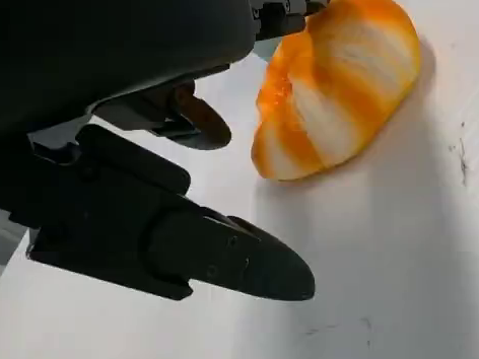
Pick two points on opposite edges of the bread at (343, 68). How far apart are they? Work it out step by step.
Real size ≈ 10.3 cm
Edges: (262, 176), (394, 2)
Apparent size = √((394 - 262)² + (176 - 2)²) = 218 px
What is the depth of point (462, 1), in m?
0.209
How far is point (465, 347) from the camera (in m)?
0.112
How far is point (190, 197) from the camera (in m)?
0.281
